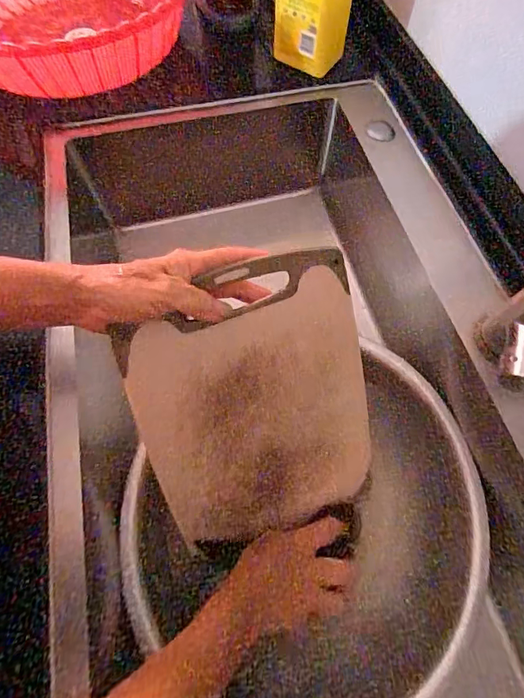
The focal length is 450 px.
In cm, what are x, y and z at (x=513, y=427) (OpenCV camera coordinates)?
(23.9, 6.5, 44.2)

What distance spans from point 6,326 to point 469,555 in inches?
18.48

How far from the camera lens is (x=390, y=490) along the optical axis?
0.55 m

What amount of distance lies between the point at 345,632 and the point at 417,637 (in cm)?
6.5

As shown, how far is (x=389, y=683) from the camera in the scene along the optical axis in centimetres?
47.1

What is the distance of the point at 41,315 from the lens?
0.34 m

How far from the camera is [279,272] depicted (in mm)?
374

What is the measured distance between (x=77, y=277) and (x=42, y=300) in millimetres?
27

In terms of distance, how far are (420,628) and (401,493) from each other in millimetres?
109

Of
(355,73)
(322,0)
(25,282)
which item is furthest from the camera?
(355,73)

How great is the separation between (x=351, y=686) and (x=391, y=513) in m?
0.14

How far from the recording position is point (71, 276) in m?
0.33

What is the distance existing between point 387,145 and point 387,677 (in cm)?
53.1

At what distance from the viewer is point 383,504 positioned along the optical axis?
0.55 m

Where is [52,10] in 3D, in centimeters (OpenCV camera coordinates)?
(-31.5, -50.2, 58.5)

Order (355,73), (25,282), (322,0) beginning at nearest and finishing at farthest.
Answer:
(25,282) < (322,0) < (355,73)

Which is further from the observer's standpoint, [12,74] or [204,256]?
[12,74]

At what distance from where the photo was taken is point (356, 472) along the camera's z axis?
54.5cm

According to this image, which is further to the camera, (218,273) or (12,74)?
(12,74)

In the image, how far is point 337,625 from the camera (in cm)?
50.2

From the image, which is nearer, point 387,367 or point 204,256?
point 204,256

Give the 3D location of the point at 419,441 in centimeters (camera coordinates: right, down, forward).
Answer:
(18.1, 9.2, 54.6)

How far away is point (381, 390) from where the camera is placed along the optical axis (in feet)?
1.83
